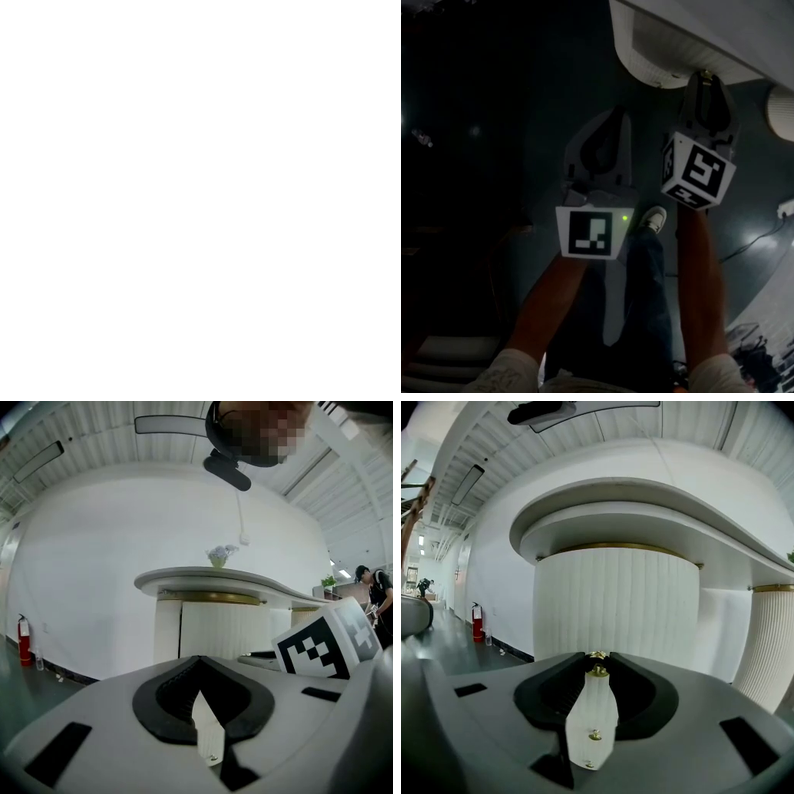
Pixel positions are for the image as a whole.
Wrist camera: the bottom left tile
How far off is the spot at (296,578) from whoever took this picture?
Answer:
Roughly 1022 millimetres
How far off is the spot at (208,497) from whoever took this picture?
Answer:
Roughly 956 millimetres
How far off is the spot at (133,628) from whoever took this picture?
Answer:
Roughly 721 millimetres
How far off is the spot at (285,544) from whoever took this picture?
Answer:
Roughly 1060 millimetres
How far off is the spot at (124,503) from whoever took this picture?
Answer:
Roughly 810 millimetres
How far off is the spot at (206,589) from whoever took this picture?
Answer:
Roughly 254 millimetres
